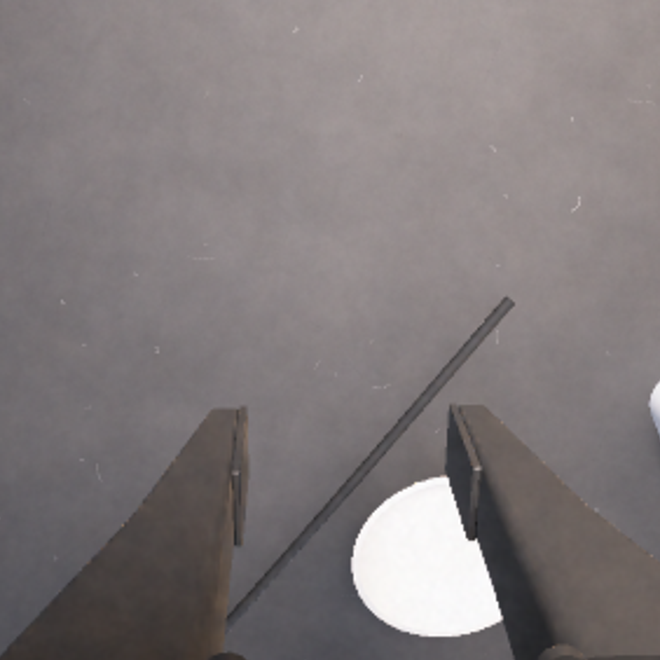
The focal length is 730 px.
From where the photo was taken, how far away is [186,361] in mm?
330

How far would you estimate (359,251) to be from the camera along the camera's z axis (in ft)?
1.025

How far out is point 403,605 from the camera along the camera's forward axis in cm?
38.5

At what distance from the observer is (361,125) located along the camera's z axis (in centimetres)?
28.8

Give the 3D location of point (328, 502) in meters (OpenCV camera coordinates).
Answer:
(-0.001, 0.079, 0.366)

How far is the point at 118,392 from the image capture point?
1.097 ft

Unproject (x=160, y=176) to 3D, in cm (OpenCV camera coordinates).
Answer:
(-7.0, -6.3, 29.1)

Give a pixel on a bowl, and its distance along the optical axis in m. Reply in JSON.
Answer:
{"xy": [424, 565], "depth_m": 0.385}

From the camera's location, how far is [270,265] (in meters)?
0.312

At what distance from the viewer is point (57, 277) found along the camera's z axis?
0.308 m

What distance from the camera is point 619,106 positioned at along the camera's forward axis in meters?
0.292
